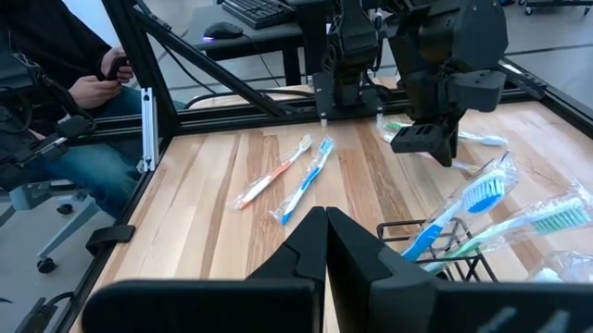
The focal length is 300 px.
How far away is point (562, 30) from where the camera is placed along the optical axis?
3.202 m

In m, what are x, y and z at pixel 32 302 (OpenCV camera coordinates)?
(-0.270, 0.138, 0.304)

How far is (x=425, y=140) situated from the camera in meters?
0.355

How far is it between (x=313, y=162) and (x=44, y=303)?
0.376m

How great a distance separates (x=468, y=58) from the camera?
0.986ft

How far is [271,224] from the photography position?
406mm

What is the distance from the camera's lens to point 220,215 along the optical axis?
427 millimetres

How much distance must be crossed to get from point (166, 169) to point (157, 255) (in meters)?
0.185

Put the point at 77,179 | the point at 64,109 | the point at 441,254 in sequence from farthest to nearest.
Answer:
the point at 77,179 → the point at 64,109 → the point at 441,254

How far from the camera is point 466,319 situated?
0.035 m

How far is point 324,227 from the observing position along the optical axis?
0.279 ft

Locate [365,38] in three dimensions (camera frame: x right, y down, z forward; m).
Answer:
(0.111, -0.208, 0.482)

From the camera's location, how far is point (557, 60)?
8.936ft

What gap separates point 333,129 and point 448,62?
0.894ft

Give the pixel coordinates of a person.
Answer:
(56,83)

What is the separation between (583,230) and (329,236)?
42.5cm

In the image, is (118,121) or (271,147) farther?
(118,121)

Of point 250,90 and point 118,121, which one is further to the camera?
point 118,121
